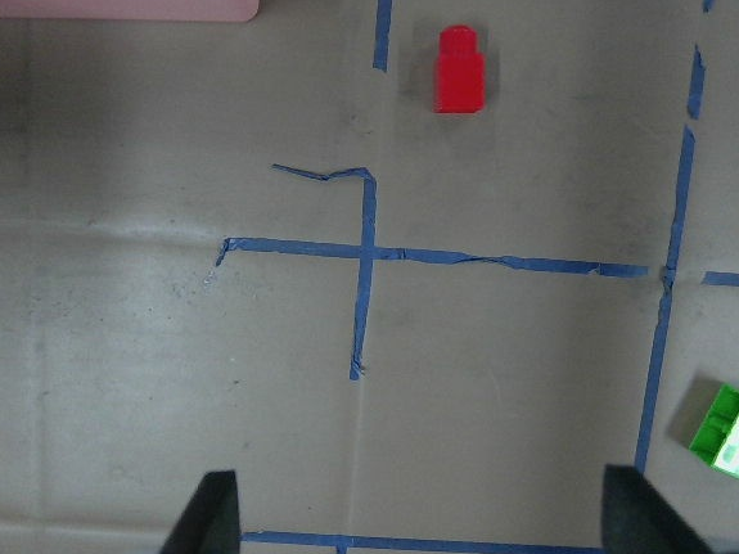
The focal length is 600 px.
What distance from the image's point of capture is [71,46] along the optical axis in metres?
0.43

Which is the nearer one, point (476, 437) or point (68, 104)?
point (68, 104)

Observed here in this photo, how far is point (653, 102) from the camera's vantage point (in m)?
0.45

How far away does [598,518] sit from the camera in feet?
1.64

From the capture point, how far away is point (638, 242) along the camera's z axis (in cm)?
46.2

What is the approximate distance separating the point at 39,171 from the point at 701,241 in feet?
1.66

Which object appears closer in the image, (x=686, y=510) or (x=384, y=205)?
(x=384, y=205)

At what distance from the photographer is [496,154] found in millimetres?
448

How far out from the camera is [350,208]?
452 mm

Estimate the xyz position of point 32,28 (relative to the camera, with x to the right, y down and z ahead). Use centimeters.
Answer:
(-24.1, -17.7, 42.3)

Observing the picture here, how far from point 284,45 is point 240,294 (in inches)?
7.39

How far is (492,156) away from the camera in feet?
1.47

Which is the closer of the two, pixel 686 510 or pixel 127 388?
pixel 127 388

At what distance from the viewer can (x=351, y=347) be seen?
470mm

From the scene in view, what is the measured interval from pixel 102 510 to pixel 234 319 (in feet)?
0.64

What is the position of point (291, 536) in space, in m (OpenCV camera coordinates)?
(-0.064, 0.213, 0.495)

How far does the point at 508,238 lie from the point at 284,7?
0.777 ft

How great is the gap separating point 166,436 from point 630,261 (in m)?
0.39

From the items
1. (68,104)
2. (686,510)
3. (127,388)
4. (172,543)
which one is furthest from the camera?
(686,510)

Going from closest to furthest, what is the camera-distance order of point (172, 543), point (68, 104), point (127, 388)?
point (172, 543), point (68, 104), point (127, 388)

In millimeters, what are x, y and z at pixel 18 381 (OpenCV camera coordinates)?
(-273, 81, 467)

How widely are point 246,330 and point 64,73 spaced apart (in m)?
0.23

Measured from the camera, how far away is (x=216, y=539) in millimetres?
128
